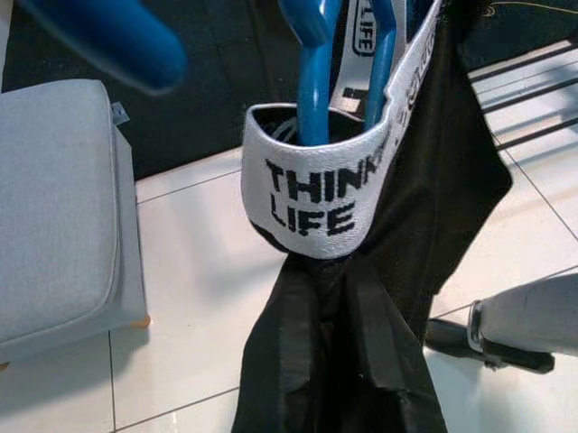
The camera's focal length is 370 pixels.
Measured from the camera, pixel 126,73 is 0.077 m away.
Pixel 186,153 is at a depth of 1.003 m.
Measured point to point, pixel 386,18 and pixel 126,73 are 0.063 m apart.
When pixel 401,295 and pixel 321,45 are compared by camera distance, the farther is pixel 401,295.
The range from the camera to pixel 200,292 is 0.820 m.
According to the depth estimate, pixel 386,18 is 0.092 m from the camera.
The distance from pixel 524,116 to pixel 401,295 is 1.063 m.
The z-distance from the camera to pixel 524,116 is 0.956 m.
